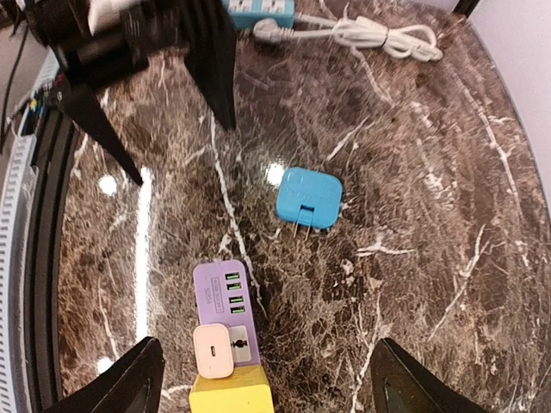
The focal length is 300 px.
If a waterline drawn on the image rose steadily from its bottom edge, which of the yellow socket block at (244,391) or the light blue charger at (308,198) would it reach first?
The yellow socket block.
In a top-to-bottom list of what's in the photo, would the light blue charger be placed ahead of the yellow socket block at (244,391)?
Yes.
